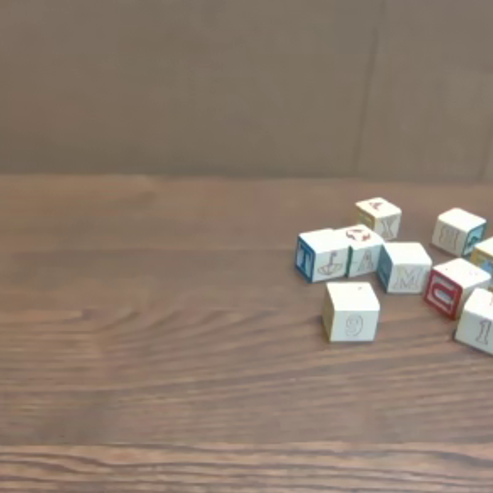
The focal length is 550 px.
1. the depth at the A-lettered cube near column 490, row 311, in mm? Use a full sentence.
The camera is separated from the A-lettered cube near column 490, row 311 by 359mm.
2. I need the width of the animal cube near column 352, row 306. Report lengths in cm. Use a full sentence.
The animal cube near column 352, row 306 has a width of 3.6cm.
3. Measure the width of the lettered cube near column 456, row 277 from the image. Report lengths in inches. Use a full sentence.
The real width of the lettered cube near column 456, row 277 is roughly 1.6in.
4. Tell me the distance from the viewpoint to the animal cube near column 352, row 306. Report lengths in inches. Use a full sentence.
The depth of the animal cube near column 352, row 306 is 14.2in.
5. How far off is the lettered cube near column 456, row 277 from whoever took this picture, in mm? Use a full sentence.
The lettered cube near column 456, row 277 is at a depth of 389mm.
